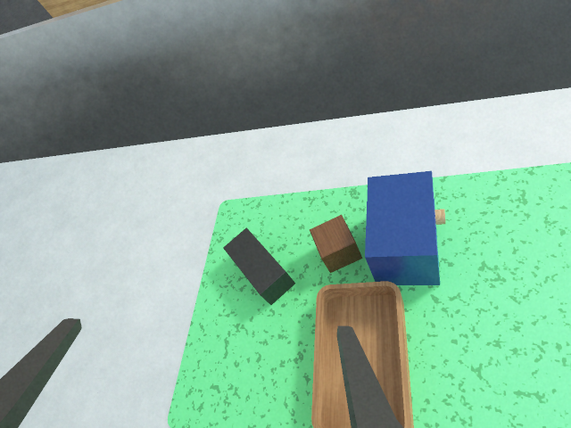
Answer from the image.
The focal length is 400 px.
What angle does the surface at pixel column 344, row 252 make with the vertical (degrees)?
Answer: ~1°
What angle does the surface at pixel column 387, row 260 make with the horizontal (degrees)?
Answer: ~89°
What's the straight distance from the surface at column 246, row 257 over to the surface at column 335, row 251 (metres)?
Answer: ~0.12 meters
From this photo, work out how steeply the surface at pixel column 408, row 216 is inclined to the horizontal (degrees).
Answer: ~0°
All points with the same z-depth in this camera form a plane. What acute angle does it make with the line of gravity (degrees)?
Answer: ~51°
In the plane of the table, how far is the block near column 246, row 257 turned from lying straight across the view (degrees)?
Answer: ~53°
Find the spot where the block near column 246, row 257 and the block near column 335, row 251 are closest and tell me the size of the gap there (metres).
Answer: ~0.05 meters
